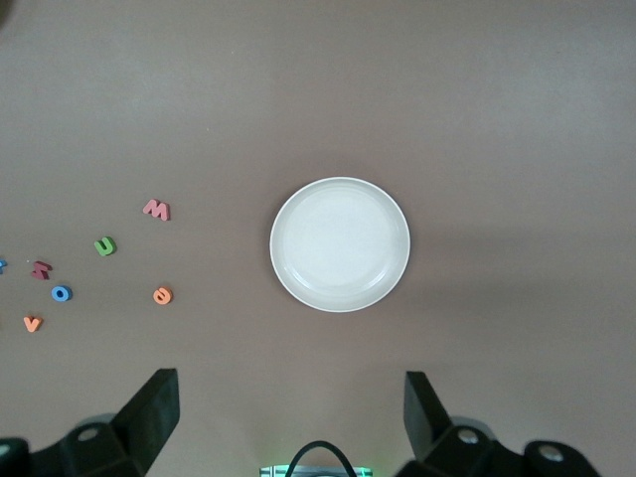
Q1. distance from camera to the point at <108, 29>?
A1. 49.8 cm or so.

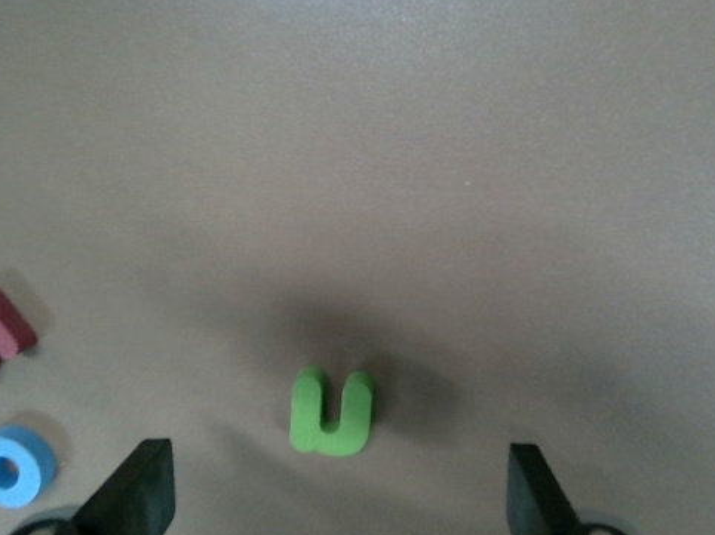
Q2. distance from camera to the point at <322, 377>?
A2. 17.2 cm or so.

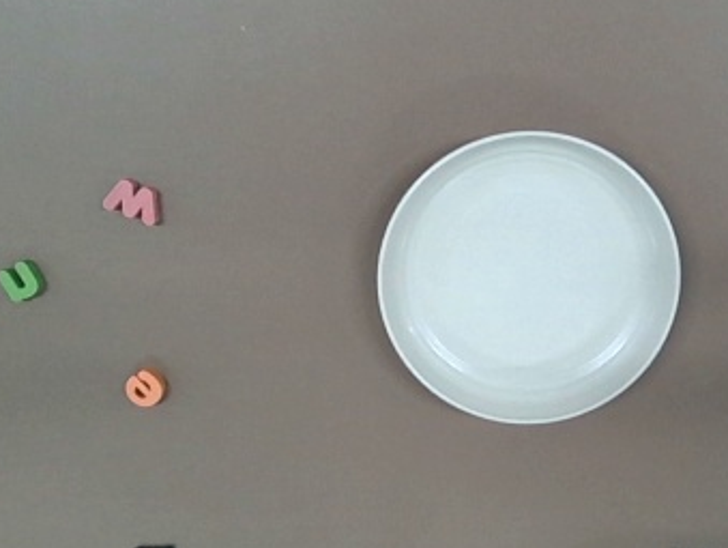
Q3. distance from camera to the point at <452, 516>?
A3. 61.2 cm or so.

